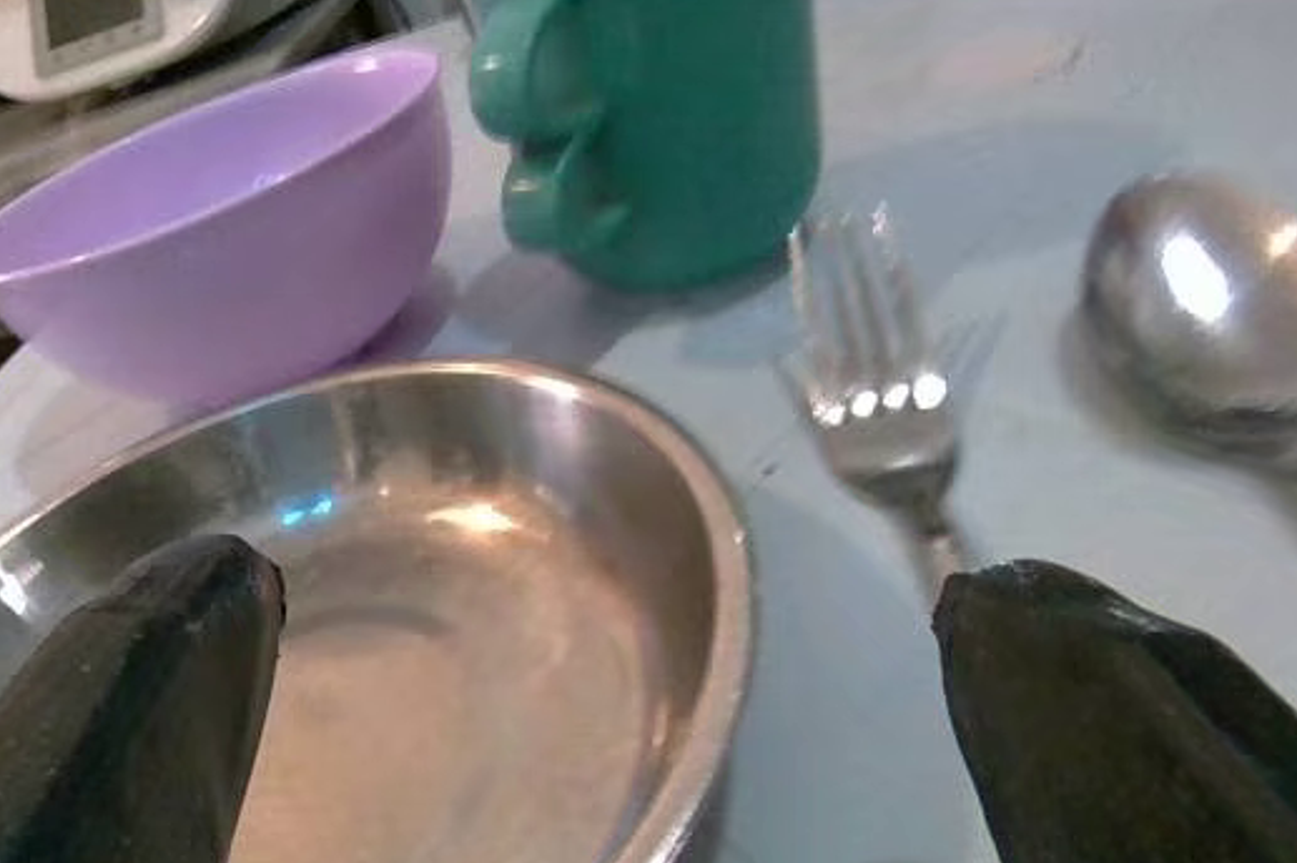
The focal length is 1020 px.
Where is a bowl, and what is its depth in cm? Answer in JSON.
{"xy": [229, 247], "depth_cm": 22.6}
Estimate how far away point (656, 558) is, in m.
0.163
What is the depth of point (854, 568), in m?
0.168
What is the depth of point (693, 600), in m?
0.150
